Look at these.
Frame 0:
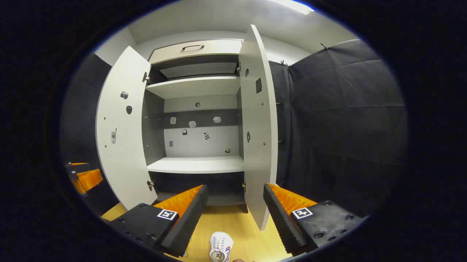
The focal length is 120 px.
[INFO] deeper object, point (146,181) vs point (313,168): Point (313,168)
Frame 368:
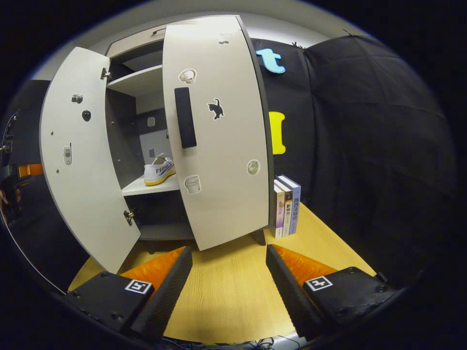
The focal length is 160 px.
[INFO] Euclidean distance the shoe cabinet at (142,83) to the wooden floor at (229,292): 906 millimeters
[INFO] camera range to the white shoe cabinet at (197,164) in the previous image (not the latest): 520 millimeters
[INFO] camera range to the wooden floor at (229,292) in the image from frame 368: 346 millimeters
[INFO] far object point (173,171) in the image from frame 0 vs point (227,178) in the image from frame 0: Point (227,178) in the image from frame 0
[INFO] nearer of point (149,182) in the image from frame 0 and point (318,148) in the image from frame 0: Point (149,182) in the image from frame 0
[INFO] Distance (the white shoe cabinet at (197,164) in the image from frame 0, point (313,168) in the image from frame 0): 885 millimeters
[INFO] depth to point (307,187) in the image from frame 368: 1102 millimeters
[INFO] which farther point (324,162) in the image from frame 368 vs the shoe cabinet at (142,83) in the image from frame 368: Point (324,162) in the image from frame 368
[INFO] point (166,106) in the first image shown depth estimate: 675 millimeters
